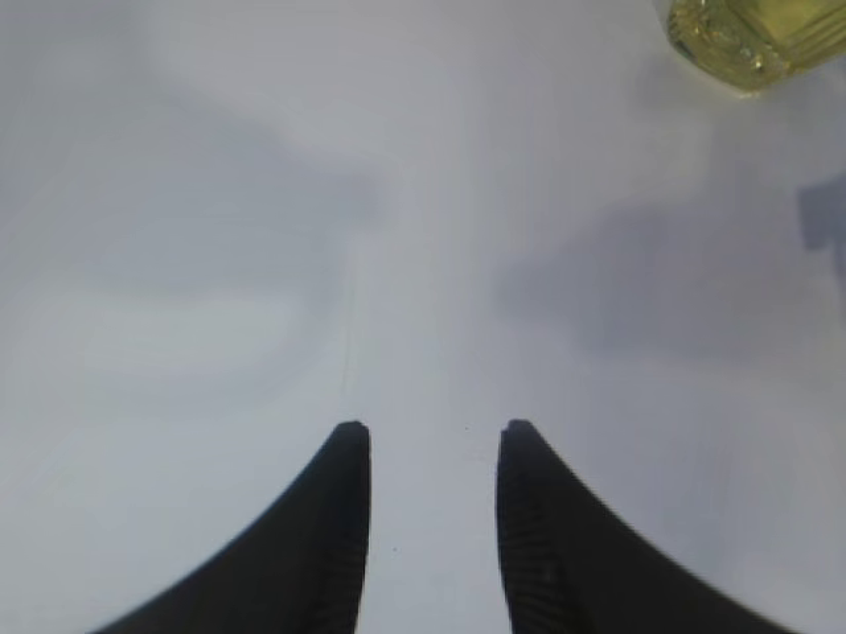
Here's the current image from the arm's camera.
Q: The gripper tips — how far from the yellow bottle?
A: 0.245 m.
